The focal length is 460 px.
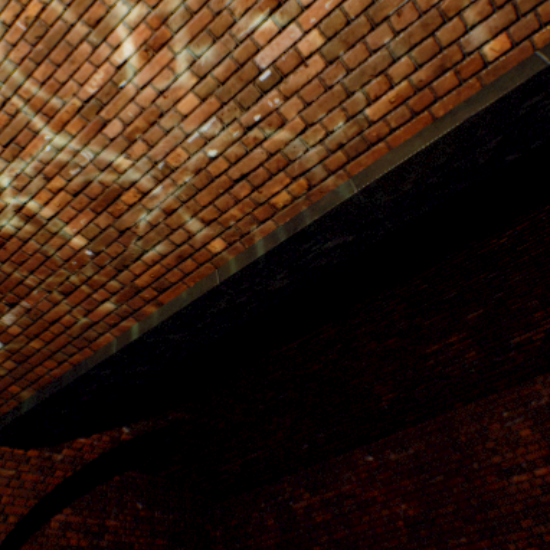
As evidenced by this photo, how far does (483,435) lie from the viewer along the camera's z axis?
6620mm

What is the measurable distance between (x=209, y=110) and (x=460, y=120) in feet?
4.97

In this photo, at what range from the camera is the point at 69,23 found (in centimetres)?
235

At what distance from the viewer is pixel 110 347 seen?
13.5 ft

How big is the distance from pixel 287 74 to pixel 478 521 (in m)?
6.12

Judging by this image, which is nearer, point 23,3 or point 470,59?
point 23,3

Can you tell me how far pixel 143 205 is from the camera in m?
3.22

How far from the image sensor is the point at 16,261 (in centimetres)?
350

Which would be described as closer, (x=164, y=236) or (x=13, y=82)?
(x=13, y=82)

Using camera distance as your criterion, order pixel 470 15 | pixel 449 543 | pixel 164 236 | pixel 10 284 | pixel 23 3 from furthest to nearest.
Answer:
pixel 449 543
pixel 10 284
pixel 164 236
pixel 470 15
pixel 23 3

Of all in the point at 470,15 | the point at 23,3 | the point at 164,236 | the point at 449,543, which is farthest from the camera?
the point at 449,543

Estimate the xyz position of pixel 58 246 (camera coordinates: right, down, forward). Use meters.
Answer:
(-1.68, -0.23, 3.43)

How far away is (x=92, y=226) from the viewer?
10.9 ft

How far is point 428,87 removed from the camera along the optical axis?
275 cm

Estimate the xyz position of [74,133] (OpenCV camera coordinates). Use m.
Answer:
(-1.29, -0.92, 2.81)

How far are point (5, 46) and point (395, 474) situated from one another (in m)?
7.07

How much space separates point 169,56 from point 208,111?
39 centimetres

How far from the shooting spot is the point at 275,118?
2.84 meters

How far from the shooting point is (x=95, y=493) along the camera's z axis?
6934mm

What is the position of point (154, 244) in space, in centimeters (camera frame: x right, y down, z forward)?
(-93, -25, 345)

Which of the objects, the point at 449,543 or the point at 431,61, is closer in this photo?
the point at 431,61

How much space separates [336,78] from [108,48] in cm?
133

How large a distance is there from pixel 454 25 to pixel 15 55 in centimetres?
246
